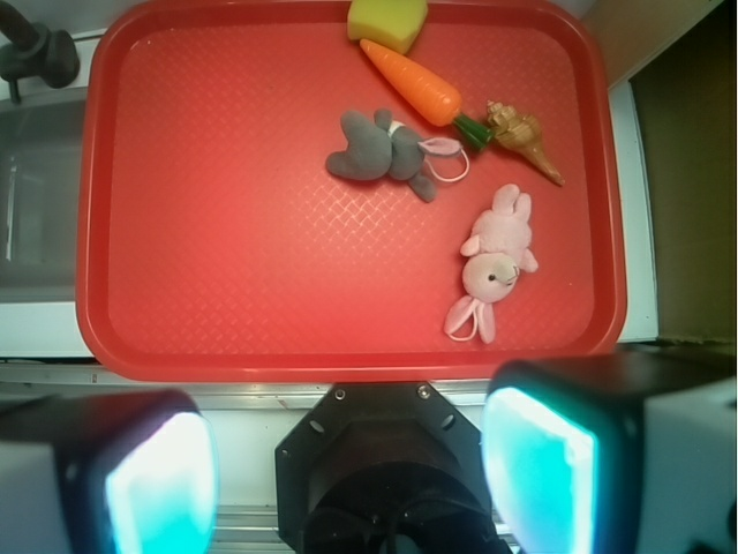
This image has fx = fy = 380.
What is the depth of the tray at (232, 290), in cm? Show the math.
Physical size ~ 41.3 cm
Edge pixels: (81, 191), (617, 191)
Apparent size = 617 - 81 = 536 px
Distance = focal length * physical size / apparent size = 380 * 41.3 / 536 = 29.3 cm
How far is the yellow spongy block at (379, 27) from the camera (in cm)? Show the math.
Physical size ~ 5.5 cm
Edge pixels: (347, 27), (421, 27)
Apparent size = 421 - 347 = 74 px
Distance = focal length * physical size / apparent size = 380 * 5.5 / 74 = 28.2 cm
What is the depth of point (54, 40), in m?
0.286
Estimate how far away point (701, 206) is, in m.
0.257
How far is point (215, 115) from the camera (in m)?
0.292
